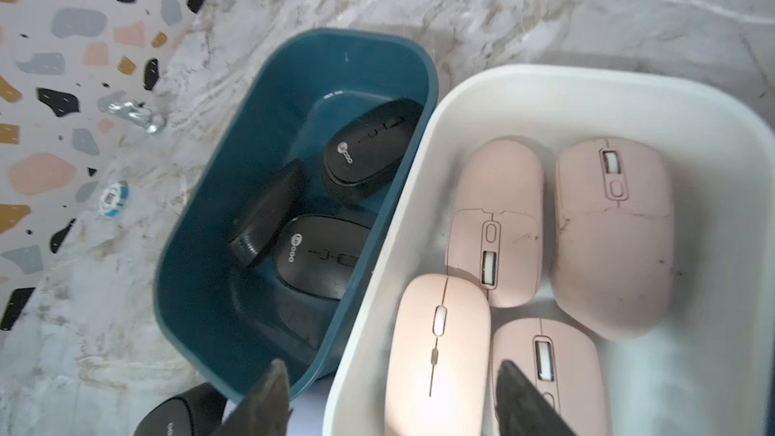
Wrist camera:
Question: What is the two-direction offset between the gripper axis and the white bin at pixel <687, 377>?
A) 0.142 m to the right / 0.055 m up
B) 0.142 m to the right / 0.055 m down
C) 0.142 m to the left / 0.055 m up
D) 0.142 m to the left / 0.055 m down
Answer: B

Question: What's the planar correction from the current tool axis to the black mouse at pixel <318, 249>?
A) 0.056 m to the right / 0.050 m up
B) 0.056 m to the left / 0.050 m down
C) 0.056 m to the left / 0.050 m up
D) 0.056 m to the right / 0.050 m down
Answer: B

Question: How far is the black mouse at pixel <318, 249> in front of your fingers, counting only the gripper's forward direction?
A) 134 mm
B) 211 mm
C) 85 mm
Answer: A

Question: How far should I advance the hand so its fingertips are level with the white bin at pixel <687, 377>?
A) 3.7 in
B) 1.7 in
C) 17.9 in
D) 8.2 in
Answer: B

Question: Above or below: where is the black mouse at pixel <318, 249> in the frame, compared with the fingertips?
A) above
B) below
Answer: A

